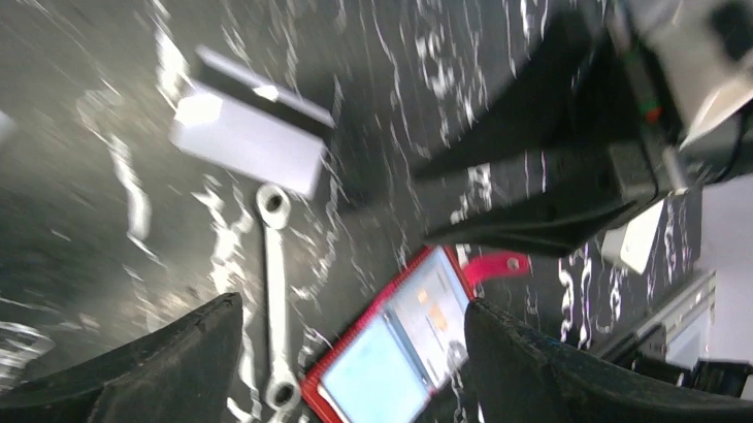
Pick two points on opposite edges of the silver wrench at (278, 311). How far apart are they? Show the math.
Real size ≈ 14.7 cm
Endpoints: (273, 184), (283, 414)
Size in the image = √((283 - 273)² + (414 - 184)²) = 230 px
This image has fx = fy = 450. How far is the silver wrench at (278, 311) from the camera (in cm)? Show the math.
Depth = focal length · real size / size in the image = 450 · 14.7 / 230 = 28.8 cm
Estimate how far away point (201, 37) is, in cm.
23.1
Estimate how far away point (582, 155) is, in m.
0.21
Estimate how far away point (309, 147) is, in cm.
27.5
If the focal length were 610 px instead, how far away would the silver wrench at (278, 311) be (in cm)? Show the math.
Depth = focal length · real size / size in the image = 610 · 14.7 / 230 = 39.0 cm
